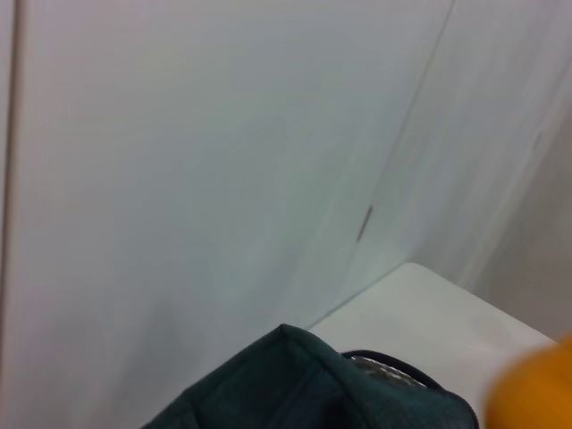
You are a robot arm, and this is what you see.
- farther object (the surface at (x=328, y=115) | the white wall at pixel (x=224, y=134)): surface at (x=328, y=115)
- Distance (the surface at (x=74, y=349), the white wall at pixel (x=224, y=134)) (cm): 14
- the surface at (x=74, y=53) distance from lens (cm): 21
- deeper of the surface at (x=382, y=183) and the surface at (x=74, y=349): surface at (x=382, y=183)
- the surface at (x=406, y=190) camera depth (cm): 62
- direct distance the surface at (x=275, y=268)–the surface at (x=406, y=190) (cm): 24
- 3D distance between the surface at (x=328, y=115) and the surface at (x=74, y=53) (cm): 21
